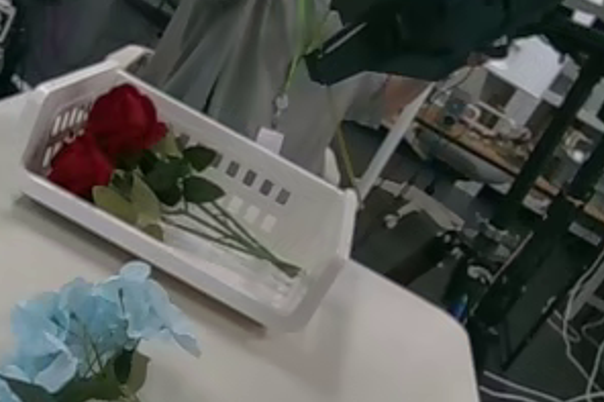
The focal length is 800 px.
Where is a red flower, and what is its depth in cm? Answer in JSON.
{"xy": [123, 121], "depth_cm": 89.1}
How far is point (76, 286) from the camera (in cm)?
59.5
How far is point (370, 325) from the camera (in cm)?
100.9
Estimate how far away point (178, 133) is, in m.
1.05
